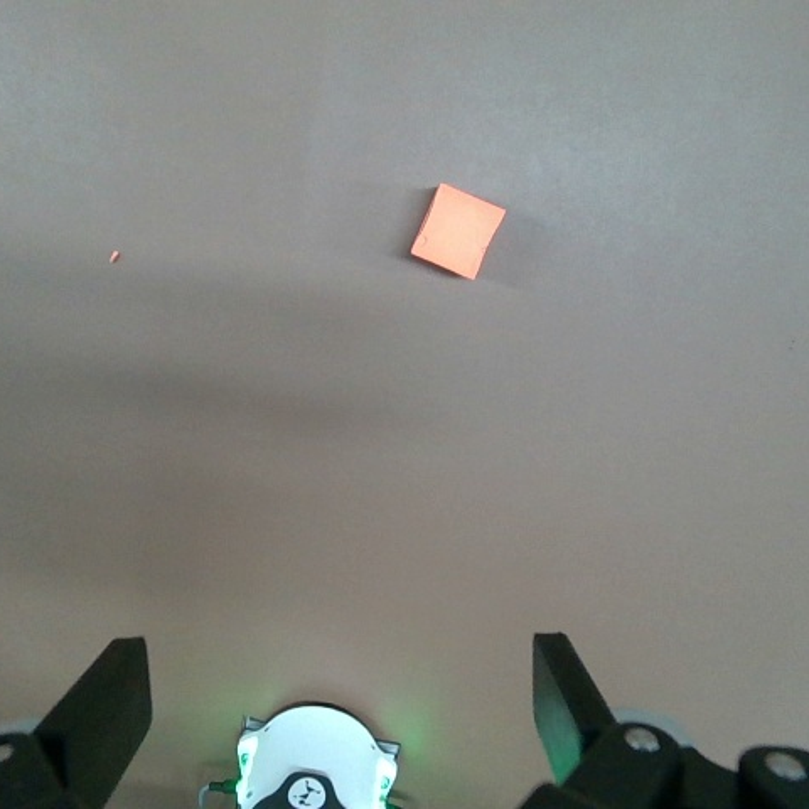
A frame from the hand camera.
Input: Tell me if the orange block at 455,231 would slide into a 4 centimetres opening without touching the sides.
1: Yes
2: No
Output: 2
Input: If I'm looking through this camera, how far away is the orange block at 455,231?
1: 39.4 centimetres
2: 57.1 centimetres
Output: 2
